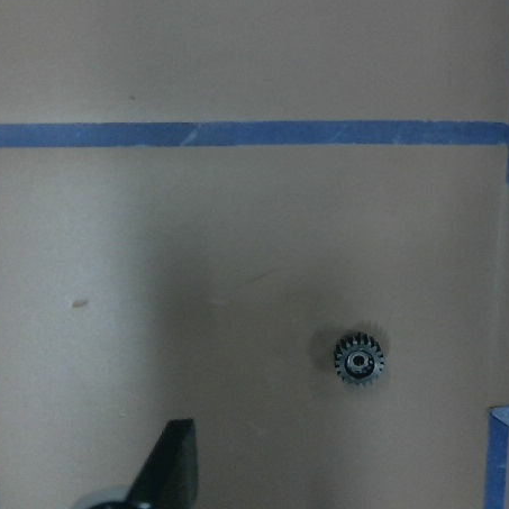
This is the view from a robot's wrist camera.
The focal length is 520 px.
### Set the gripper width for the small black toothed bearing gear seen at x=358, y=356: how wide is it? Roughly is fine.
2 cm

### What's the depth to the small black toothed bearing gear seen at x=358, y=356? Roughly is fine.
23 cm

